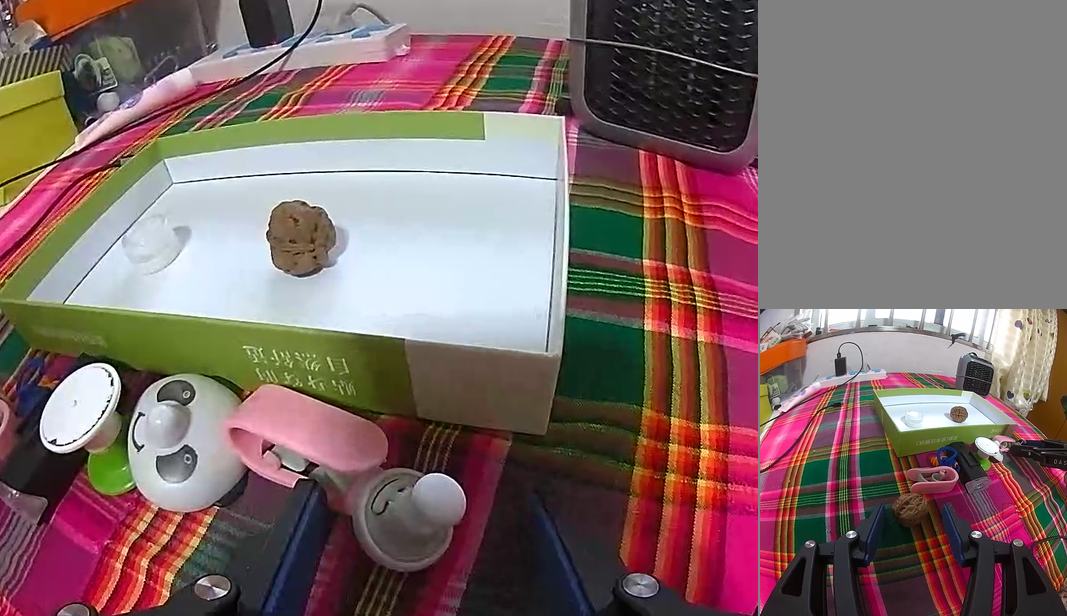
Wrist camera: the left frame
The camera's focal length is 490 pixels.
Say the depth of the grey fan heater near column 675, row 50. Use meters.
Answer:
Its depth is about 0.190 meters.
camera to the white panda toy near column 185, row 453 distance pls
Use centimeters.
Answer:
12.9 centimeters from the camera.
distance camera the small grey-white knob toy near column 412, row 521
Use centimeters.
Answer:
The depth is 10.0 centimeters.
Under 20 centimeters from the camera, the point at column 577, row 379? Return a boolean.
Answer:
True
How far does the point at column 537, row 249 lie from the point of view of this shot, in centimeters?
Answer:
Its depth is about 18.9 centimeters.
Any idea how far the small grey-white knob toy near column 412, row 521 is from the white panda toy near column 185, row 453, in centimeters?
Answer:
Roughly 7.0 centimeters.
